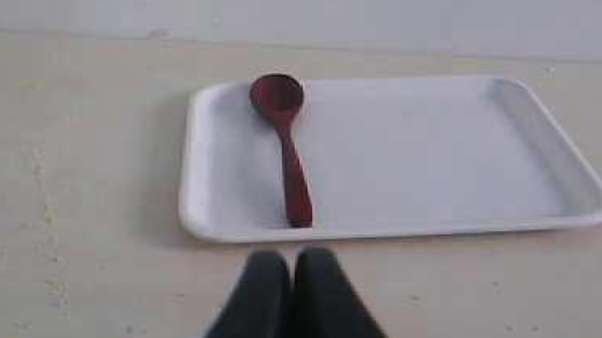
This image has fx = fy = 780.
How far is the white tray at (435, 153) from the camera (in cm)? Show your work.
True size ~ 26.3 cm
Edge pixels: (183, 164), (578, 151)
Apparent size = sqrt((578 - 183)**2 + (164 - 151)**2) = 395 px
Distance = focal length * true size / apparent size = 780 * 26.3 / 395 = 51.9 cm
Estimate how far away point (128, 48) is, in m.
0.701
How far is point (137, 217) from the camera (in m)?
0.481
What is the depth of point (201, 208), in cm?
48.2
